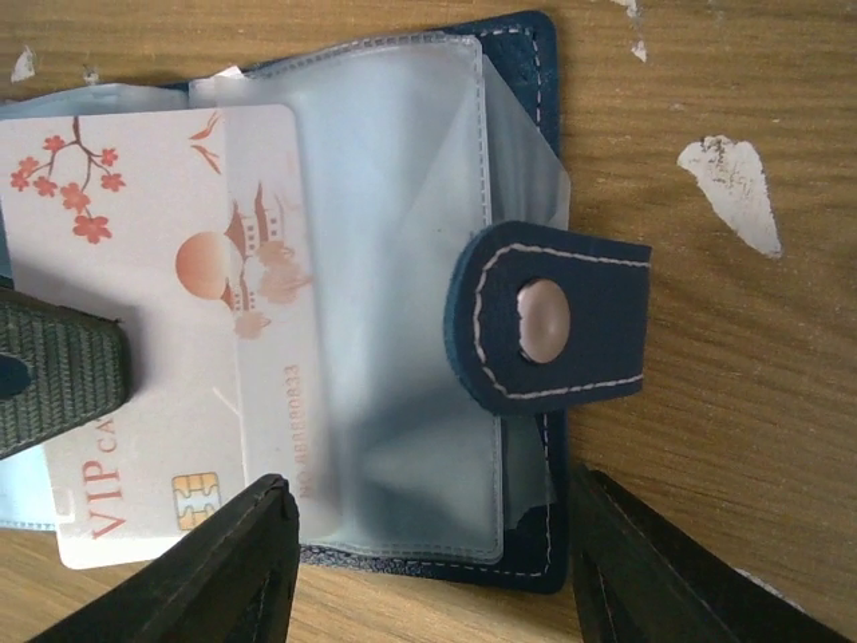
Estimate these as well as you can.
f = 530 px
Hooking the white credit card at <162, 308> and towing it leftward across the picture would take it which way, toward the centre or away from the centre?
Answer: away from the centre
Does the white credit card at <162, 308> fall inside the right half of the frame?
Answer: no
